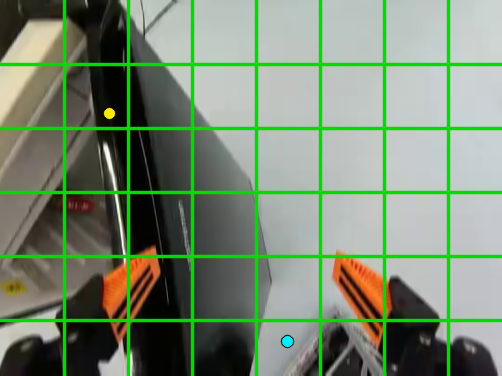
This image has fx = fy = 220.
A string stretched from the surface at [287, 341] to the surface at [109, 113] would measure 0.982 metres.
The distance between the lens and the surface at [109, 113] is 0.226 metres.
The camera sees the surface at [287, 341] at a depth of 0.845 metres.
